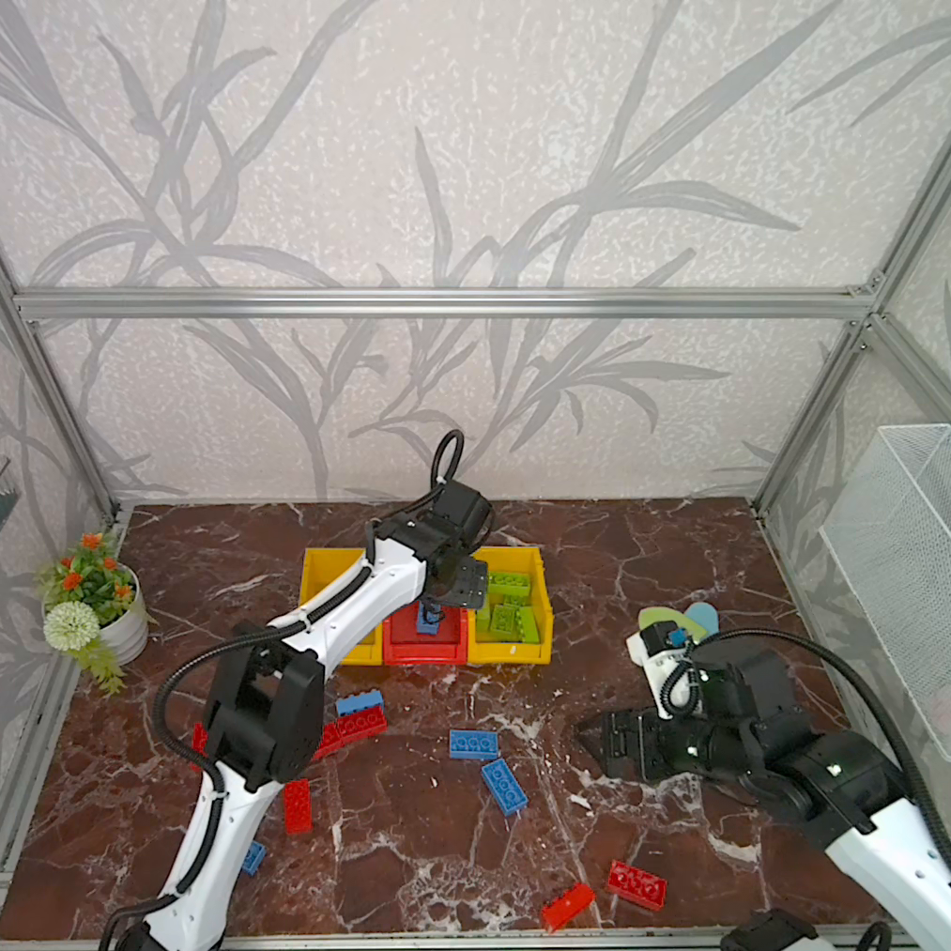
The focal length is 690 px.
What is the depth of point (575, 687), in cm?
100.1
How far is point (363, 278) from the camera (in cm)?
95.3
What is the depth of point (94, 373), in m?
1.064
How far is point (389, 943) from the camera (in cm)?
80.4
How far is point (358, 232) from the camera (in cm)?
90.6
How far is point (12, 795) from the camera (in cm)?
94.5
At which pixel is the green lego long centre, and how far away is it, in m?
(512, 622), 1.033 m
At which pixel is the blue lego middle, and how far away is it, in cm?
(477, 744), 92.5 cm
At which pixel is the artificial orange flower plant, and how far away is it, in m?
(86, 594), 0.924 m
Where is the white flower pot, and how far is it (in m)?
(128, 633), 0.953 m
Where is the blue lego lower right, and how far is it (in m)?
(508, 790), 0.878 m
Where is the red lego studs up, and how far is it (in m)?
(299, 821), 0.856 m
